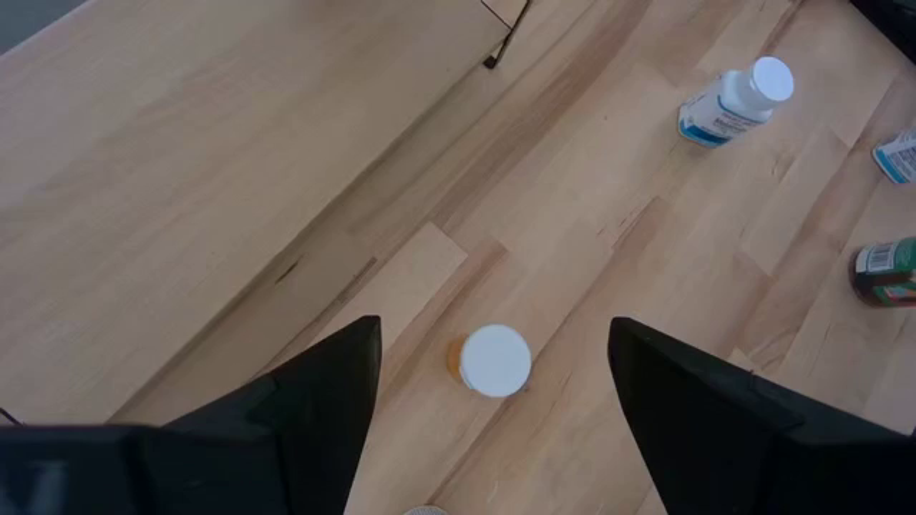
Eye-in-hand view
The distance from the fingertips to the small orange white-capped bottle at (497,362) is 18.6 cm.
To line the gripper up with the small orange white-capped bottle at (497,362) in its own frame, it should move 1.2 cm right and 10.3 cm down.
